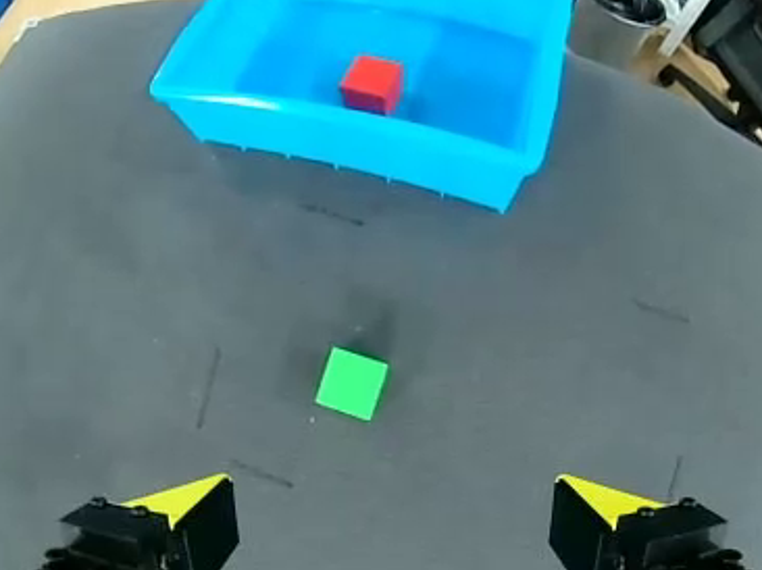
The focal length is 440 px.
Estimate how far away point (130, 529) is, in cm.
5.9
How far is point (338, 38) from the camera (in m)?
0.272
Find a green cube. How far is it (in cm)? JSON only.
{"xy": [352, 383], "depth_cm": 21.7}
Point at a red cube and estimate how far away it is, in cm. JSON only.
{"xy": [373, 82], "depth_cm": 23.4}
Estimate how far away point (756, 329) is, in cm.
24.5
